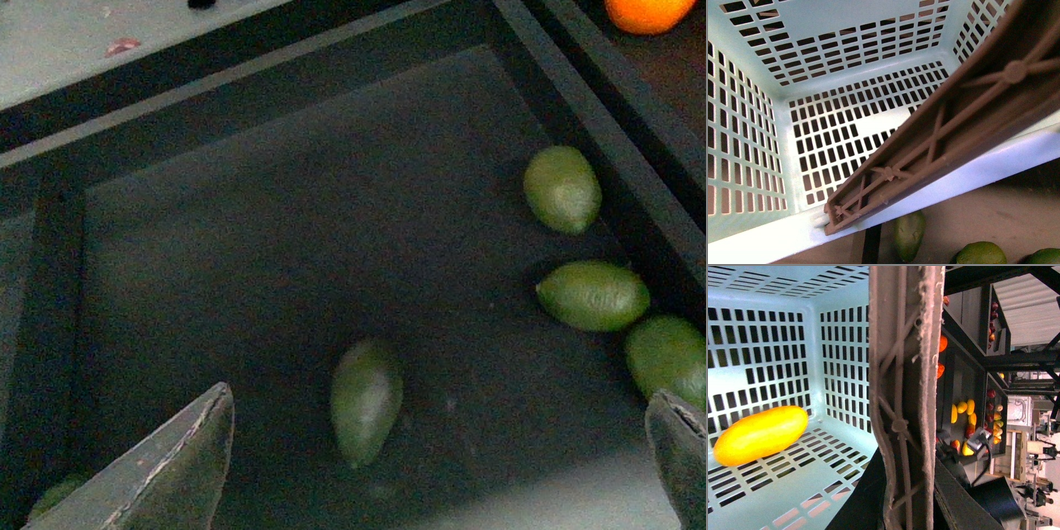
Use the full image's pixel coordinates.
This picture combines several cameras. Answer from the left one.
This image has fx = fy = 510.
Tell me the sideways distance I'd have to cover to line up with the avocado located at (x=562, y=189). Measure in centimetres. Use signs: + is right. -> 13.1
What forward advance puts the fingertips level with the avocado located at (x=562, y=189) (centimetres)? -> 34.3
